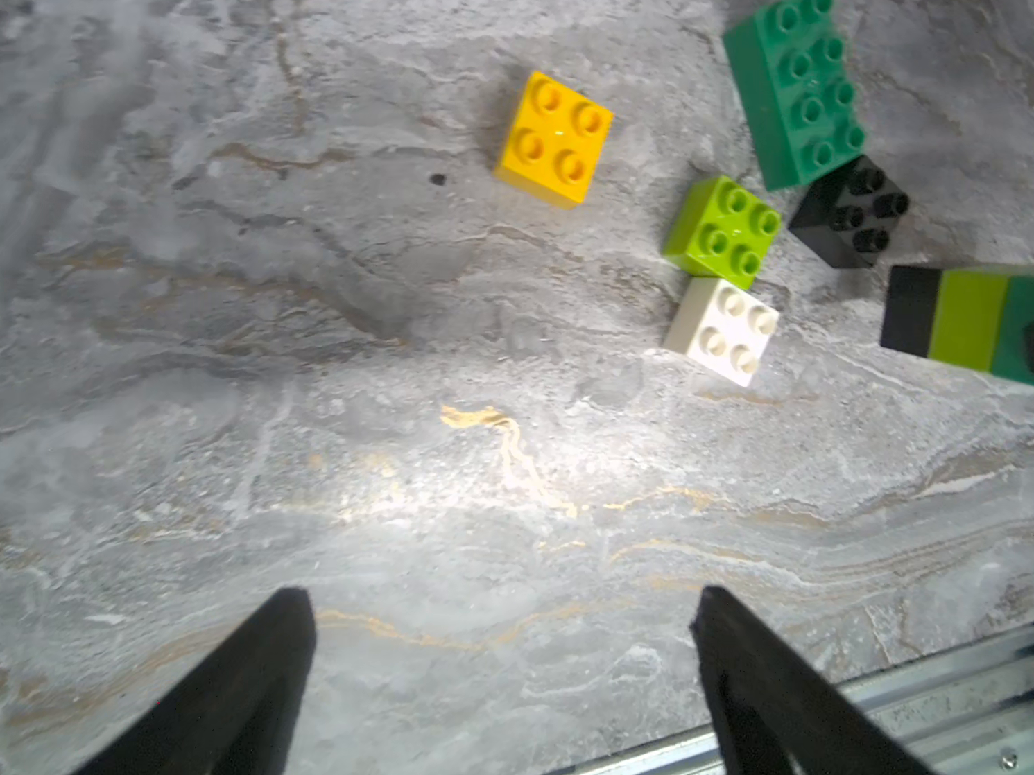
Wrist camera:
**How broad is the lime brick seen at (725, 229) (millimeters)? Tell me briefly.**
Approximately 36 millimeters.

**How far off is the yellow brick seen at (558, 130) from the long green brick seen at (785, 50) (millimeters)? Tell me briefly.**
That's roughly 95 millimeters.

